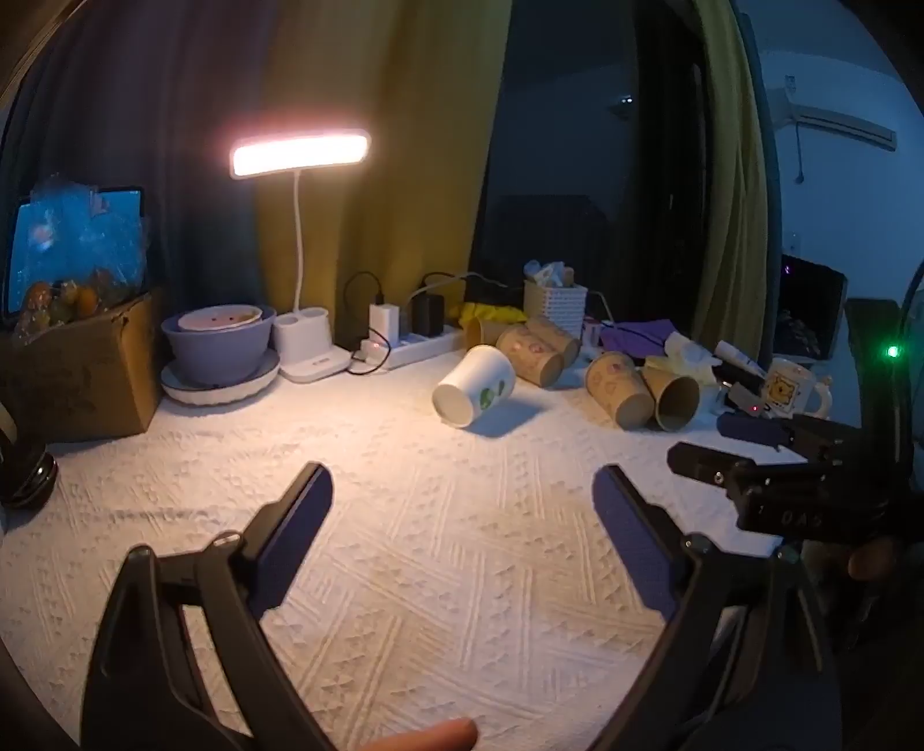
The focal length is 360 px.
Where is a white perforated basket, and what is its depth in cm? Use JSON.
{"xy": [563, 306], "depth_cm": 64.1}
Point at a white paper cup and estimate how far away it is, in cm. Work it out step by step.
Pixel: (483, 379)
Edges: (442, 419), (506, 356)
Apparent span = √((506 - 442)² + (419 - 356)²) = 90 px
True span ≈ 10.1 cm
Distance = focal length × true span / apparent span = 360 × 10.1 / 90 = 40.4 cm
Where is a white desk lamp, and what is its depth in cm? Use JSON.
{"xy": [309, 356], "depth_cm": 48.9}
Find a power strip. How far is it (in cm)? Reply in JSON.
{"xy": [415, 348], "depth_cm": 55.2}
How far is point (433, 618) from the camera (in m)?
0.172
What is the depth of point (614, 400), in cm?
38.5
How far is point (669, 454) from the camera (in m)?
0.173
